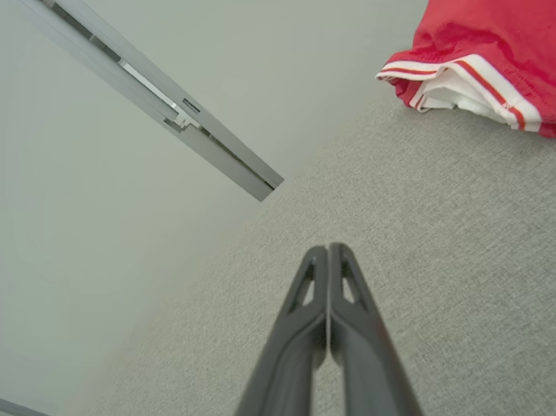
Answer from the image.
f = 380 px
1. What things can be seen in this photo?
A red item with white trim, a grey textured surface, pale walls or panels with a grey metal-looking strip, and the gripper's grey fingers are in view.
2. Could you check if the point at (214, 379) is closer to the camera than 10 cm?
no
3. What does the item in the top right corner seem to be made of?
It seems to be made of soft fabric.
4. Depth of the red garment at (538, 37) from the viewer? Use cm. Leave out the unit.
20.3
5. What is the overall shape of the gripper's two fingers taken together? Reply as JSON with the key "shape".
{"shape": "tapered, narrowing toward the tips"}
